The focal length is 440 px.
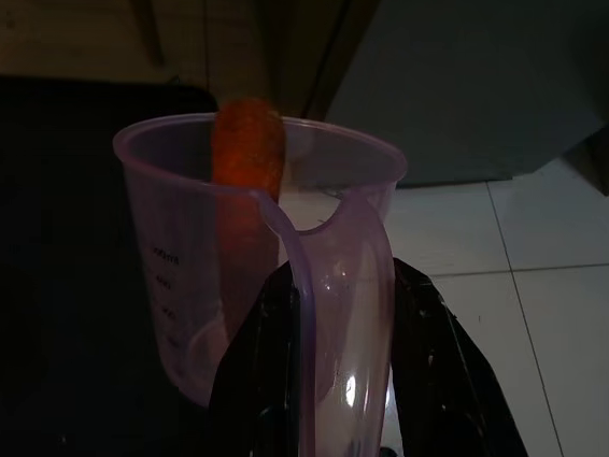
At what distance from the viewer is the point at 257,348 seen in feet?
0.24

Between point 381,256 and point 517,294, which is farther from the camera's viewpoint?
point 517,294

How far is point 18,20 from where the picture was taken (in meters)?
0.87

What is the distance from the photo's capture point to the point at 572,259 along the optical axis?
896mm

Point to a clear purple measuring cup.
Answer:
[190, 265]

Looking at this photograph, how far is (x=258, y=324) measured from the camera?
0.08 m

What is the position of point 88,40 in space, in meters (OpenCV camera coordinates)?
(-0.422, -0.369, 0.872)

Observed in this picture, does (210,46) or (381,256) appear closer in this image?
(381,256)

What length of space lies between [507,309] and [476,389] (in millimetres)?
847

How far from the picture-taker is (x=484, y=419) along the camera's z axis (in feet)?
0.21

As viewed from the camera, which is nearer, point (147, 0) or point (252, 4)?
point (147, 0)

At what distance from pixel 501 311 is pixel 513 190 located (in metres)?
0.27

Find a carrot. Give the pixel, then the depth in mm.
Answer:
(249, 163), 146 mm

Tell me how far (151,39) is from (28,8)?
268mm

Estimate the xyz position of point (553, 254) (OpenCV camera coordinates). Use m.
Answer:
(0.517, 0.054, 0.890)

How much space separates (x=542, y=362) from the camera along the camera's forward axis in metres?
0.80

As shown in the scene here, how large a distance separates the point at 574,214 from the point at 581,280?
151 mm

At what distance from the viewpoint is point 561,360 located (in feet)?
2.66

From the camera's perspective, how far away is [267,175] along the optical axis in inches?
5.82
